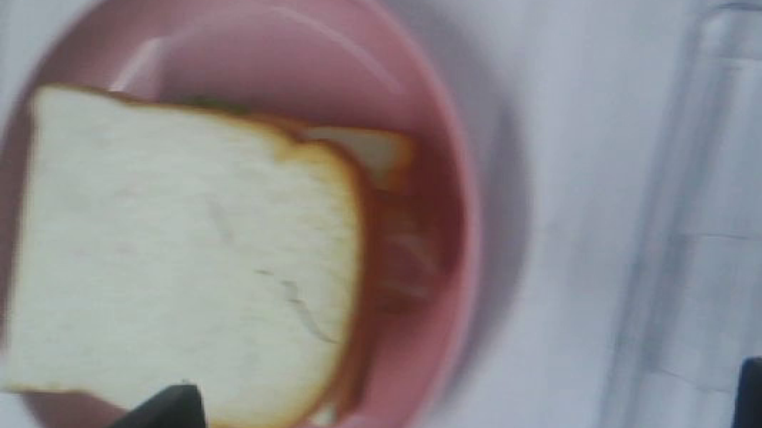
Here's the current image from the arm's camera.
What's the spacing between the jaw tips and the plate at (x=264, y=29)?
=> around 20.4 centimetres
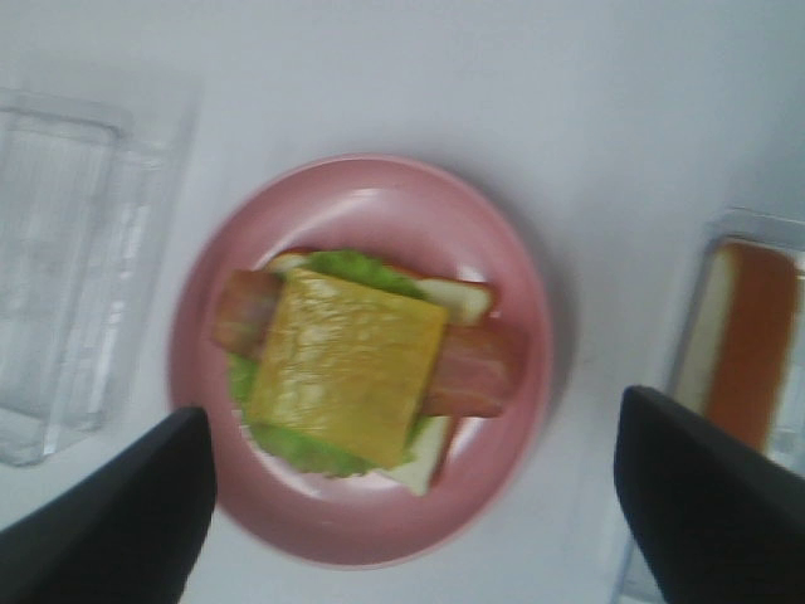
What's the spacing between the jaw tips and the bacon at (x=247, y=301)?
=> around 22.6 centimetres
